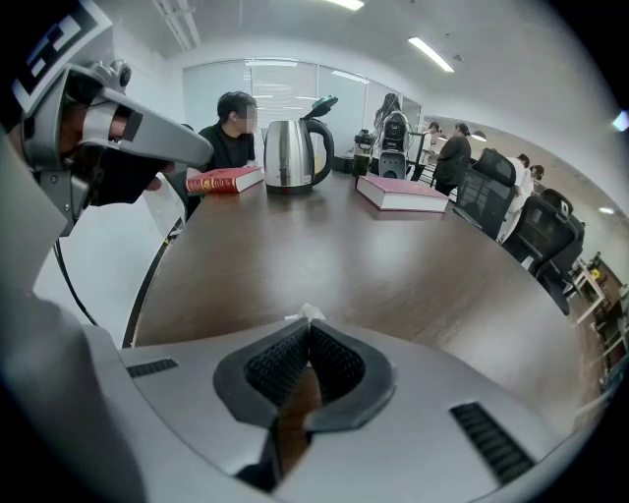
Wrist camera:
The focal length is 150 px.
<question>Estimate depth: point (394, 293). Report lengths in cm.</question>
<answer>About 16.7 cm from the camera.</answer>
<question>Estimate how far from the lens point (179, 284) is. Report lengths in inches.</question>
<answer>Looks like 6.4 in.</answer>
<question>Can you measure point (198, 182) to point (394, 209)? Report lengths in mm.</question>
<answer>Around 657 mm.</answer>
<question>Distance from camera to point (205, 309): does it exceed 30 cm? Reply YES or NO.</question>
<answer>NO</answer>
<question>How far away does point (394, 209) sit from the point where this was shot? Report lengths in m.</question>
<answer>It's roughly 0.362 m from the lens.</answer>
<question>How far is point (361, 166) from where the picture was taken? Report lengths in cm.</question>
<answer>61.2 cm.</answer>
